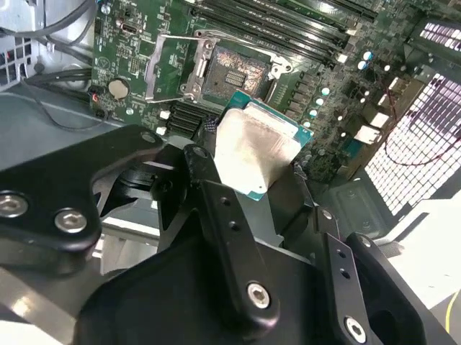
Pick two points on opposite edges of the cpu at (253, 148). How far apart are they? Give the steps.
True size: about 4.1 cm
Endpoints: (216, 127), (284, 166)
Size in pixels = sqrt((284 - 216)^2 + (166 - 127)^2) = 78 px
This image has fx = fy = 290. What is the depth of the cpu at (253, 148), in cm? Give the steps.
Depth = focal length * true size / size in pixels = 290 * 4.1 / 78 = 15.2 cm
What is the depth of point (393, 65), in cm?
28.2
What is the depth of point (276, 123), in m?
0.138
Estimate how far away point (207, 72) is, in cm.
28.9
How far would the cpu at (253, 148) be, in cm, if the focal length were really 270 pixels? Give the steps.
Depth = focal length * true size / size in pixels = 270 * 4.1 / 78 = 14.2 cm
